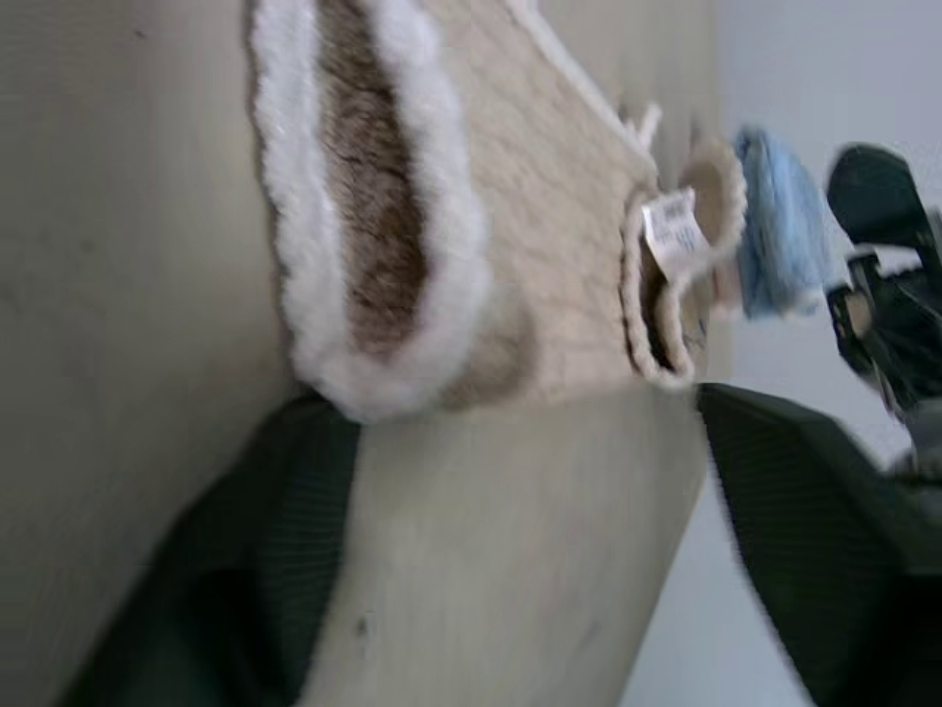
How wide does the hand have to open to take the white barcode label near (674,239)? Report lengths in centimeters.
=> 2.5
Let me know the length of the white barcode label near (674,239). Report lengths in centimeters.
=> 3.5
How far back from the lens is the white barcode label near (674,239)? Report lengths in centimeters.
=> 25.4
